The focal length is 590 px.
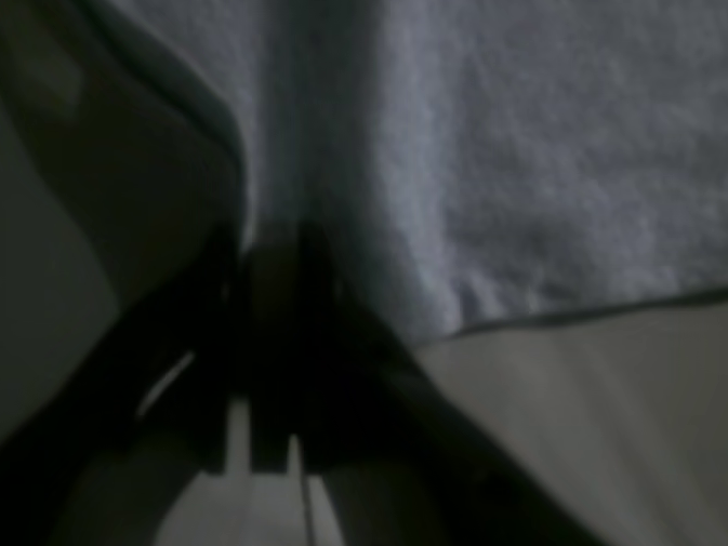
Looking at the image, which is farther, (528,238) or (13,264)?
(528,238)

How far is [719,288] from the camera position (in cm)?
16.3

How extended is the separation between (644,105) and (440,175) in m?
0.057

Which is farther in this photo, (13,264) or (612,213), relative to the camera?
(612,213)

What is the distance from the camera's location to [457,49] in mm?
133

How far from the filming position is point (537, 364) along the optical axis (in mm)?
142

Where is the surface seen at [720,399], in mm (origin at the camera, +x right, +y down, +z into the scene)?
(92, 34, 170)

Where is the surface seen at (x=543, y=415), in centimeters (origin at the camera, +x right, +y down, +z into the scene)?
(4.1, 3.3, 14.4)

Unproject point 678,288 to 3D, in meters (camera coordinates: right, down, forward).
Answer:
(0.074, 0.004, 0.156)

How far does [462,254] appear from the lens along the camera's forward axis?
133 mm

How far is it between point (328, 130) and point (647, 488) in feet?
0.399

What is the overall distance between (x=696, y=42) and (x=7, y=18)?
0.503 ft

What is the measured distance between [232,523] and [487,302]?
72 millimetres

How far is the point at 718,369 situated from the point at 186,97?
0.494 feet

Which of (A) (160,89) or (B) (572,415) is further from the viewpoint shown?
(B) (572,415)

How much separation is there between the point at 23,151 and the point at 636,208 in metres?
0.134

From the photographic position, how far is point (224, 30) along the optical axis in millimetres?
110

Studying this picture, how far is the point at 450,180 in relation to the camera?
0.434 feet

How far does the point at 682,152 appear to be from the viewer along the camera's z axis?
0.156 meters

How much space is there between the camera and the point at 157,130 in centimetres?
10.7

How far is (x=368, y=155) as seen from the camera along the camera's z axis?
0.399 feet
